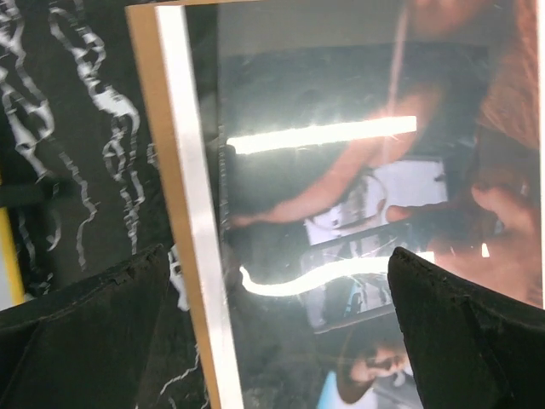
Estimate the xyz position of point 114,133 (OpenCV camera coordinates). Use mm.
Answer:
(-107, -48, 252)

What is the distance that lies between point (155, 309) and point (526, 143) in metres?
0.304

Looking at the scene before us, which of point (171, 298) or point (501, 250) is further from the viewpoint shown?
point (501, 250)

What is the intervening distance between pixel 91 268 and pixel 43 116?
107 mm

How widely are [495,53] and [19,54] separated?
0.336 metres

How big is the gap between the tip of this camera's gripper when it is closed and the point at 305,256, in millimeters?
131

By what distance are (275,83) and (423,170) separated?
13.1 cm

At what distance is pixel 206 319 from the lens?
0.273m

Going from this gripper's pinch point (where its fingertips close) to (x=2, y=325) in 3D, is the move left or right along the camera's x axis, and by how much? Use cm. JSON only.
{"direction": "left", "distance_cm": 5.4}

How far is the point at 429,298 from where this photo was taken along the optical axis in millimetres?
106

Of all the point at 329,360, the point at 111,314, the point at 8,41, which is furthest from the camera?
the point at 329,360

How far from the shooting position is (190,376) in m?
0.280

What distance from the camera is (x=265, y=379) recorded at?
28.4 cm

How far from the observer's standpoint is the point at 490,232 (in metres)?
0.294

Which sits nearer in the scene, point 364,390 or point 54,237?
point 54,237

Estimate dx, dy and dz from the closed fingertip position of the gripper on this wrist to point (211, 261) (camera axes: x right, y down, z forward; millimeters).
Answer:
(-46, 22, 119)

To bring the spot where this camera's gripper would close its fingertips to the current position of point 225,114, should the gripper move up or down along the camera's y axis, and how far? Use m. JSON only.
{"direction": "up", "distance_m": 0.081}

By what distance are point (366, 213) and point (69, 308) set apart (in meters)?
0.228

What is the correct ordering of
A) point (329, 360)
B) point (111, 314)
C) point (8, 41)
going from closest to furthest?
point (111, 314) < point (8, 41) < point (329, 360)

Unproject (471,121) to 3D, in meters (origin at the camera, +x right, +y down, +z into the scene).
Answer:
(0.154, -0.064, 0.280)

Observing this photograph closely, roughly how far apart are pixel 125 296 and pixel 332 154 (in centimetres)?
19.3

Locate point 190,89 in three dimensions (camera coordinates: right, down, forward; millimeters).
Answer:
(-56, -78, 252)

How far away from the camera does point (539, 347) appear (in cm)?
6.0

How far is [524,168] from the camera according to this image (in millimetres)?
291

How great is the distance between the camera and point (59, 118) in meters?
0.247

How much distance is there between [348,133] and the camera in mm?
270

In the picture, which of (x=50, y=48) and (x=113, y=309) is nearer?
(x=113, y=309)
